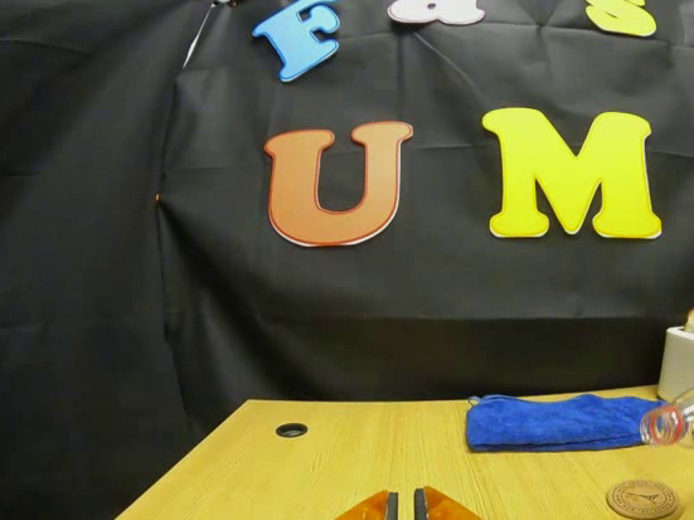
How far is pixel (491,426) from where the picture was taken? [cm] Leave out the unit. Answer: 50.9
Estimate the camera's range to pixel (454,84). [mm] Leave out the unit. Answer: 764
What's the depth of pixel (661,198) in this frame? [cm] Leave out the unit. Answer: 60.3
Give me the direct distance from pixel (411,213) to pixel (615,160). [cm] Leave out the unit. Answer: 43.1
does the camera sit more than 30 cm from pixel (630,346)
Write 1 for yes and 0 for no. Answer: 1
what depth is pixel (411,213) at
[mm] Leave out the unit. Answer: 748
